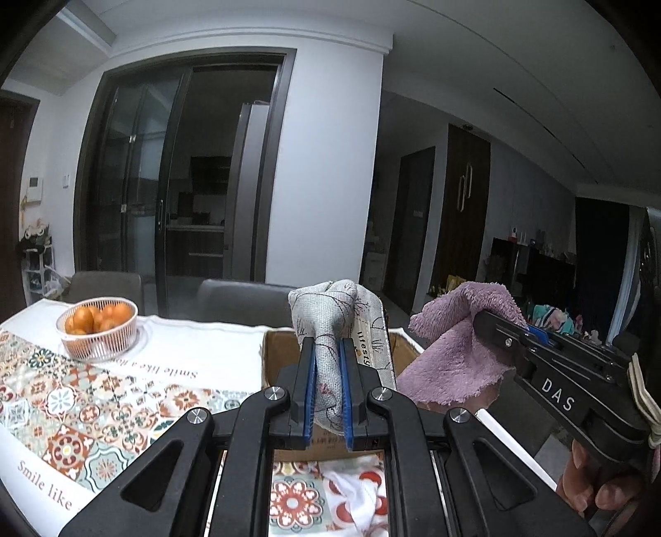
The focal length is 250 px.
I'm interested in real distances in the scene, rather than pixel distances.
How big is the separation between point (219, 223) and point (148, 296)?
6.746 ft

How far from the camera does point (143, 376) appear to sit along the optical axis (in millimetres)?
399

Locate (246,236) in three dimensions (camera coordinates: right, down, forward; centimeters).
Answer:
(-51.8, -28.2, 155.4)

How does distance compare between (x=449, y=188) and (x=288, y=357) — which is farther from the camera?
(x=449, y=188)

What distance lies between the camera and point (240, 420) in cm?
6.6

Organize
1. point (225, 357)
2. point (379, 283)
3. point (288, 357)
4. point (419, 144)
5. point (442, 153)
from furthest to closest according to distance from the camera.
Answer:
point (379, 283) > point (419, 144) > point (442, 153) > point (225, 357) > point (288, 357)

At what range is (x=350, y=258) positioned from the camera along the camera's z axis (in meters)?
1.58

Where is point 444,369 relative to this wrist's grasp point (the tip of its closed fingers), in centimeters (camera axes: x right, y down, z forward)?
(9.1, 3.4, 4.4)

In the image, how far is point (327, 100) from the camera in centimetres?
128.1

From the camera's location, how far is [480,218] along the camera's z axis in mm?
2496

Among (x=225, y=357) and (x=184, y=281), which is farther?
(x=184, y=281)

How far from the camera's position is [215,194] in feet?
10.71

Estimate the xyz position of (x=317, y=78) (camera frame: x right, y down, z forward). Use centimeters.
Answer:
(-6.5, -127.4, 122.3)

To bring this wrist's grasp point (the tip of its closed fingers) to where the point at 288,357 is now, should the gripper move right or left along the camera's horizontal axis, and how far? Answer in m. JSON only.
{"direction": "left", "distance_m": 0.063}

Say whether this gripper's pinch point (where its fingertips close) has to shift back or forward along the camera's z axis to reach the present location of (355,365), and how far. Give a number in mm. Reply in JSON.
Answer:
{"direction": "back", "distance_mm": 33}

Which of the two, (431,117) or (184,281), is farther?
(184,281)

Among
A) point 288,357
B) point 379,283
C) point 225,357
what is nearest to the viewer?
point 288,357

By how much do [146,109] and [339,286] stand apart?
202.8cm

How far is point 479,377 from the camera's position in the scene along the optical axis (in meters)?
0.16

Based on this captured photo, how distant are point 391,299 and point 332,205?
2383 mm

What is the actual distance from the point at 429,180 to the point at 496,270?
51.78 inches

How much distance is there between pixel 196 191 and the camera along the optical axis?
3.20 meters

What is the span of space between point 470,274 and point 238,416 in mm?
3113

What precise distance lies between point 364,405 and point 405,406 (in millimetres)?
13

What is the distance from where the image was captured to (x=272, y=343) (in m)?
0.39

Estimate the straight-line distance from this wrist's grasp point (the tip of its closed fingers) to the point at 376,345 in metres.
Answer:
0.04

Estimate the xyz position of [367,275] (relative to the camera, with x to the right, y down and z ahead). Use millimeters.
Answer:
(591, -79, 3763)
